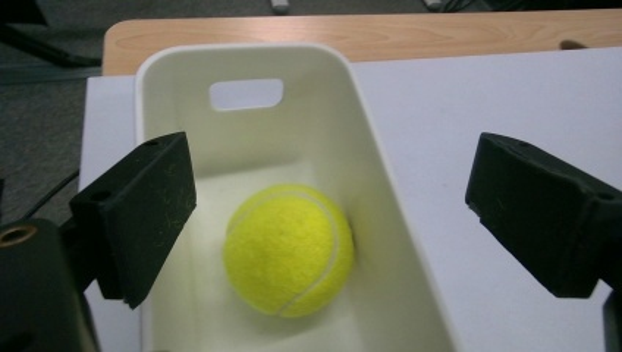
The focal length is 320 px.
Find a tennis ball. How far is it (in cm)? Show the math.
Pixel: (288, 251)
Edges: (288, 185), (288, 316)
Size in the image = 316 - 185 = 131 px
True size ≈ 6.1 cm
Depth = focal length * true size / size in the image = 320 * 6.1 / 131 = 14.9 cm
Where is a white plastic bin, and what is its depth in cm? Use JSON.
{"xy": [301, 141], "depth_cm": 21.4}
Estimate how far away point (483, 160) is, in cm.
8.9
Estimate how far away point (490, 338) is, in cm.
19.0
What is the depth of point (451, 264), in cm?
20.9
